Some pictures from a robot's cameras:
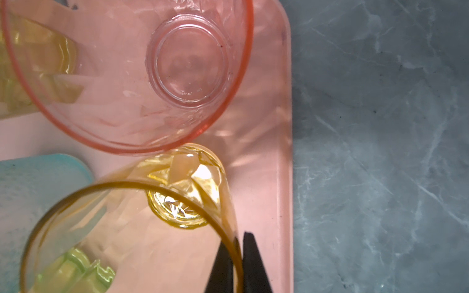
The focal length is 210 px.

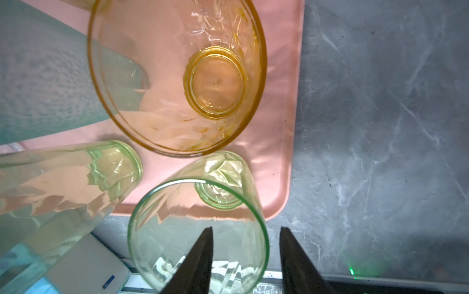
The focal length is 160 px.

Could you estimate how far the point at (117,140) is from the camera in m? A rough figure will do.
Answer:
Around 0.18 m.
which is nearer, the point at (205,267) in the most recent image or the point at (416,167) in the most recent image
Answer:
The point at (205,267) in the most recent image is closer.
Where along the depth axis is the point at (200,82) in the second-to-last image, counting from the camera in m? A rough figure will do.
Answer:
0.16 m from the camera.
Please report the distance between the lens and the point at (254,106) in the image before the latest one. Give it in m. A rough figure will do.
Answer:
0.16 m from the camera.
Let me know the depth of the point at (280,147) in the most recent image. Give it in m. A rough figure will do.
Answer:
0.17 m, roughly.
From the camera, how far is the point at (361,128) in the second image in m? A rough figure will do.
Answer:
Close to 0.17 m.
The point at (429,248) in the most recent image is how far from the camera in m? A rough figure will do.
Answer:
Around 0.19 m.
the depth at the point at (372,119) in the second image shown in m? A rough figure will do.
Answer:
Its depth is about 0.17 m.
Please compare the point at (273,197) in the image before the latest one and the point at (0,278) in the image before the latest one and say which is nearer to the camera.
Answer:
the point at (0,278) in the image before the latest one
